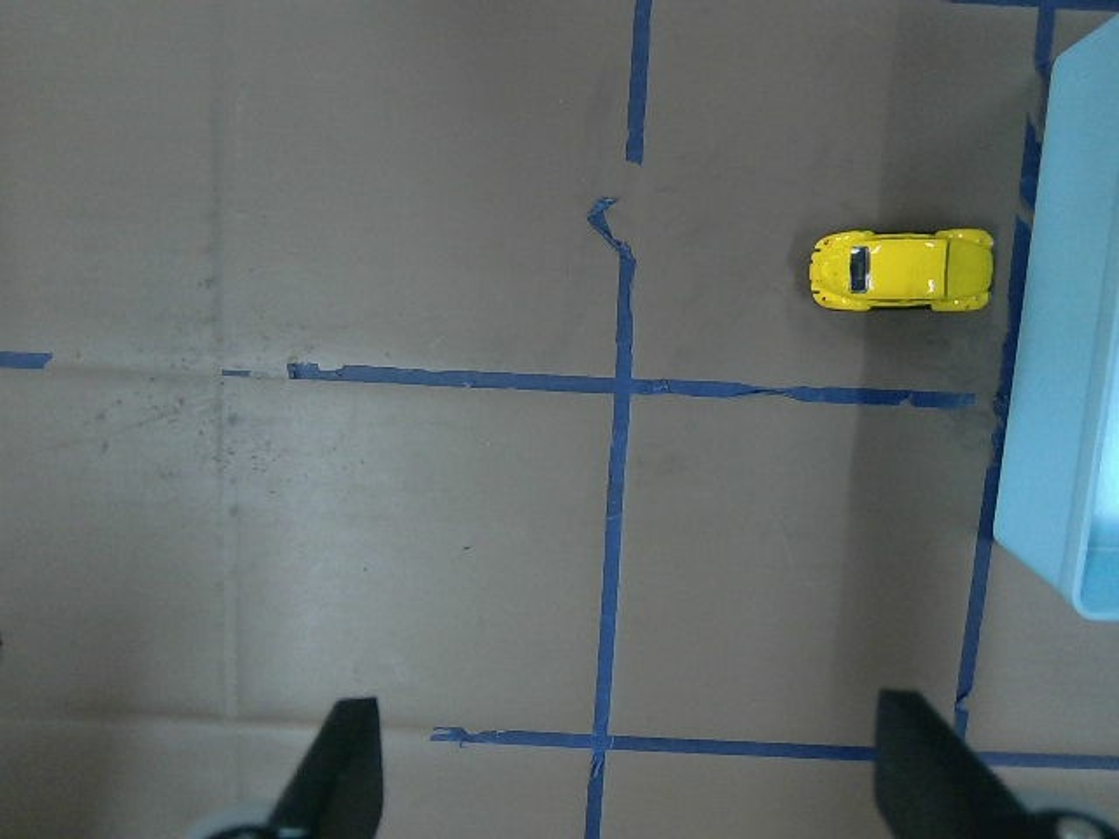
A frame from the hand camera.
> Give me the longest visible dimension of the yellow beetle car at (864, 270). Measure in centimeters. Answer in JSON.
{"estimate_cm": 10.3}
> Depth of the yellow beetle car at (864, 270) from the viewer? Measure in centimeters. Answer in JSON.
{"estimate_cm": 46.5}
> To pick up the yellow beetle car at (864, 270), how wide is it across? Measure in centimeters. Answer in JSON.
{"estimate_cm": 4.1}
